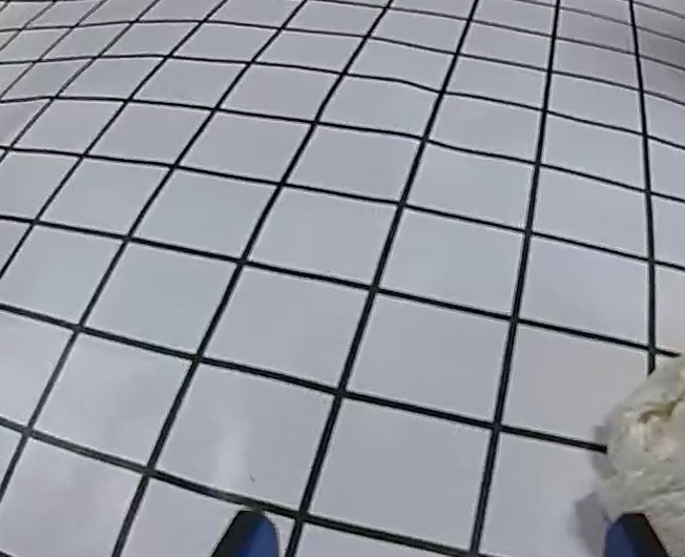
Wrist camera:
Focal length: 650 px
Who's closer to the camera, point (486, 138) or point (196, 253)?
point (196, 253)

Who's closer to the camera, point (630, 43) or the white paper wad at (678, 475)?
the white paper wad at (678, 475)

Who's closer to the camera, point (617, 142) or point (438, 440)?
point (438, 440)

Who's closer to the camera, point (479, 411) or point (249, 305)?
point (479, 411)

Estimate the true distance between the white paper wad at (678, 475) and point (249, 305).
approx. 0.137 meters

